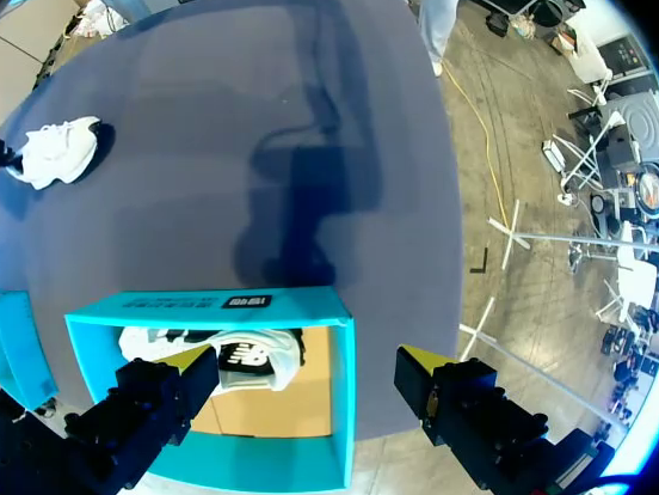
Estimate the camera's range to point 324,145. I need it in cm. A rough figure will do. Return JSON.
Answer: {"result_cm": 35}
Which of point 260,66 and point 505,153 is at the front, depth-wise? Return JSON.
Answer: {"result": "point 260,66"}
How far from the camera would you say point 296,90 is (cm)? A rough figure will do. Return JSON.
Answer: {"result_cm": 34}
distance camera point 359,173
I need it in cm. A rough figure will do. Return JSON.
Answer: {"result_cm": 36}
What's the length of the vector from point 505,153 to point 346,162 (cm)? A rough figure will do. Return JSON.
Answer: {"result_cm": 155}
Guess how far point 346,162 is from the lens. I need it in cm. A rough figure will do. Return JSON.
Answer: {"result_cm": 36}
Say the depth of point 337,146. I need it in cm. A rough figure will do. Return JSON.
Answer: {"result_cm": 36}
